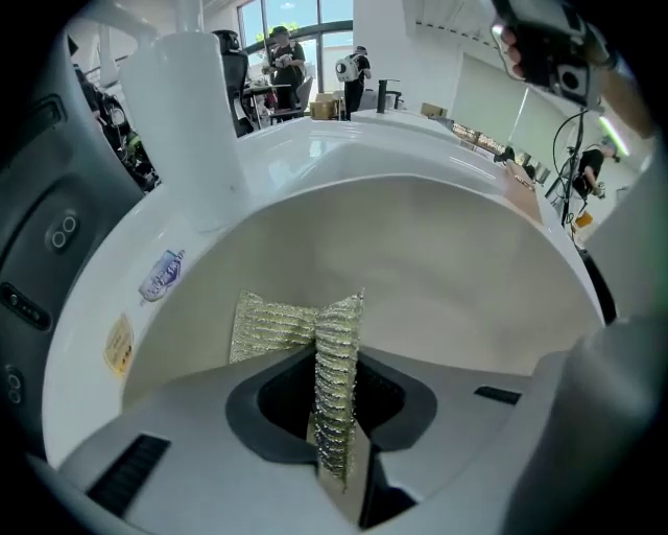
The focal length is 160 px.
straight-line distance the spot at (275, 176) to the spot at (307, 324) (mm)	131
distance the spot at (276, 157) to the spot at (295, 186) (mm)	63
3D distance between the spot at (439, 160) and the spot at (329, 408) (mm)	287
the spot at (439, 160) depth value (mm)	161
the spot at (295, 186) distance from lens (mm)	128
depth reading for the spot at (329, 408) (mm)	78
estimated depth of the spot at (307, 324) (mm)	104
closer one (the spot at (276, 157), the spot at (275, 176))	spot at (275, 176)
